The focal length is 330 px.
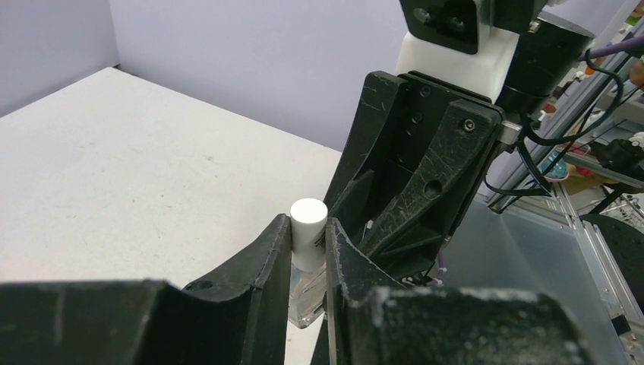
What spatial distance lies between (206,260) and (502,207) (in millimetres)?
668

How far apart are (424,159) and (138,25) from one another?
884mm

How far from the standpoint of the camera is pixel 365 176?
0.602 ft

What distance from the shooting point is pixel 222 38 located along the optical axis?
757mm

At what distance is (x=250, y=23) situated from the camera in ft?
2.37

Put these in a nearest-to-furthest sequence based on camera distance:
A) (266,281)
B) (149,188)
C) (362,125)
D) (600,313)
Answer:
(266,281) → (362,125) → (149,188) → (600,313)

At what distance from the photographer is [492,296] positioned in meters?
0.03

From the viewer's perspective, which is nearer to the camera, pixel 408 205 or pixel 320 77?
pixel 408 205

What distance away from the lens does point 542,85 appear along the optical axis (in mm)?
201

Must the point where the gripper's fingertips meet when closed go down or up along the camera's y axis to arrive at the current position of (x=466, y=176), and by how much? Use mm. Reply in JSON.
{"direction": "up", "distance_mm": 22}

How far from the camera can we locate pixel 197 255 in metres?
0.52

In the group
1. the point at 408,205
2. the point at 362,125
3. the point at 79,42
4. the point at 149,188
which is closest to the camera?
the point at 408,205

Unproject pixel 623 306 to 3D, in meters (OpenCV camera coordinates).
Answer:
(0.611, 0.240, 0.655)

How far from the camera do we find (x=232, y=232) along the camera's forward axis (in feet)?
1.86

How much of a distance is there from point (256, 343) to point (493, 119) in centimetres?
13.6

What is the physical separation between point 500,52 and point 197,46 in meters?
0.78

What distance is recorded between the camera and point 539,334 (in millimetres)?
31

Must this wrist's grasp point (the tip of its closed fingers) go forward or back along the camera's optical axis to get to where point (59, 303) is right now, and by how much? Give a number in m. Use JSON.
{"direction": "back", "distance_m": 0.116}

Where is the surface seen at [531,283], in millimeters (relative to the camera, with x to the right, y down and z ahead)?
(427, 194, 655)

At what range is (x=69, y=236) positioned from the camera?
490 mm

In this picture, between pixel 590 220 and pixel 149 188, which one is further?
pixel 590 220

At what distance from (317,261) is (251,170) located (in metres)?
0.56

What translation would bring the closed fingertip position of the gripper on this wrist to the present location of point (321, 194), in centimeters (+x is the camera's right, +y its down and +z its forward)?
(0.8, -0.1, 53.7)

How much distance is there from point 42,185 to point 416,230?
62.9 centimetres

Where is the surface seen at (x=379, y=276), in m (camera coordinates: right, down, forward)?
(0.015, 0.022, 0.081)

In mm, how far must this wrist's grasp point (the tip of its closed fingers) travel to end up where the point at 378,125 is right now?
68

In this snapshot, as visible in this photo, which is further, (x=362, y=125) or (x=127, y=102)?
(x=127, y=102)
